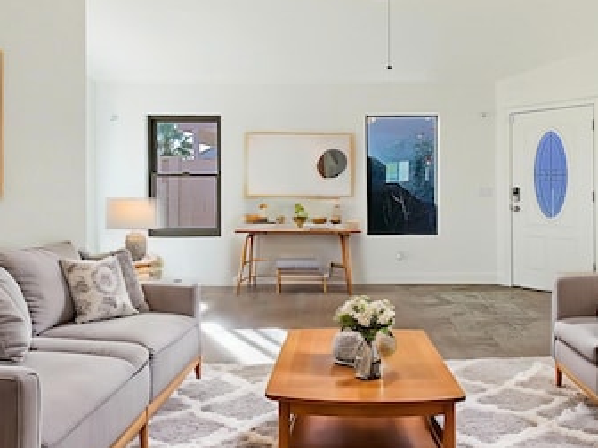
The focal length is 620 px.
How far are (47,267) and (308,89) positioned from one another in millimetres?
4656

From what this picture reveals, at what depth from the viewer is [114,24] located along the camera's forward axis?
5.78 meters

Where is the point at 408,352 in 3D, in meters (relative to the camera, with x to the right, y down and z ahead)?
(0.50, 0.58, 2.82)

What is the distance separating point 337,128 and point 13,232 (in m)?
4.42

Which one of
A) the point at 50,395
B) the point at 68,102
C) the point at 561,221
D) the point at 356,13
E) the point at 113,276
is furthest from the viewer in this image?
the point at 561,221

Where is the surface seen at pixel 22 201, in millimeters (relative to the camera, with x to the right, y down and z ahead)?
(-1594, -140, 3814)

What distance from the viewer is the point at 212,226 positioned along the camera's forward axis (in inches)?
298

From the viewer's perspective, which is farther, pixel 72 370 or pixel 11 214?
pixel 11 214

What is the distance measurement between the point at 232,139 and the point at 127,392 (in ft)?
16.7

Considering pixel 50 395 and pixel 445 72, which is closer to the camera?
pixel 50 395

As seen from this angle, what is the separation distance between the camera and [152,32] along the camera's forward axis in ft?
19.6

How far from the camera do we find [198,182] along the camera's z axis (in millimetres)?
7590

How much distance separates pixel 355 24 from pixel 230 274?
11.0 ft

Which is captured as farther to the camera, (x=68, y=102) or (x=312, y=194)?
(x=312, y=194)

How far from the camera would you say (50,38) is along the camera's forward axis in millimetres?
4053

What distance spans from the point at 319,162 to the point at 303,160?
19cm

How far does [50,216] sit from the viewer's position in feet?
13.7

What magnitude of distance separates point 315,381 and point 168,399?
4.67 feet

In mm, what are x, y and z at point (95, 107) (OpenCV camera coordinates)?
(-2383, -1395, 7574)

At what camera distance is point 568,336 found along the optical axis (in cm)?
330

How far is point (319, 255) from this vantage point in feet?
24.5

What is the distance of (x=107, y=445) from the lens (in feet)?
8.25

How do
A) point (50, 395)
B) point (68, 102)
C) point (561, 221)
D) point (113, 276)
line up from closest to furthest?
1. point (50, 395)
2. point (113, 276)
3. point (68, 102)
4. point (561, 221)
